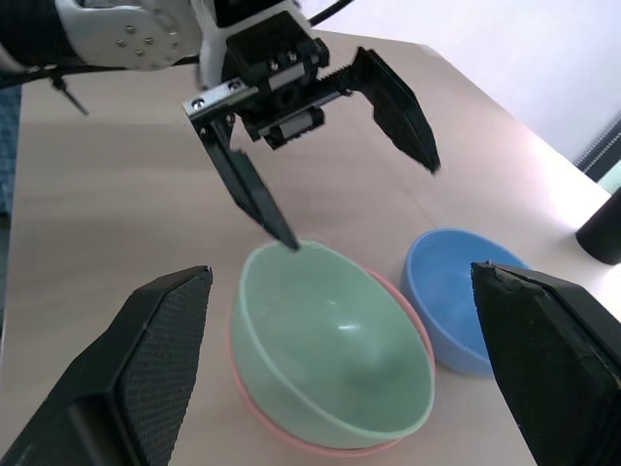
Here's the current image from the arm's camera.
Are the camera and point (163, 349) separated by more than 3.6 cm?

yes

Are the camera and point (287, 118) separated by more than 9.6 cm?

yes

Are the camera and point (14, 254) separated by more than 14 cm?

yes

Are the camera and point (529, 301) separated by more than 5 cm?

yes

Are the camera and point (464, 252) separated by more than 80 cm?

no

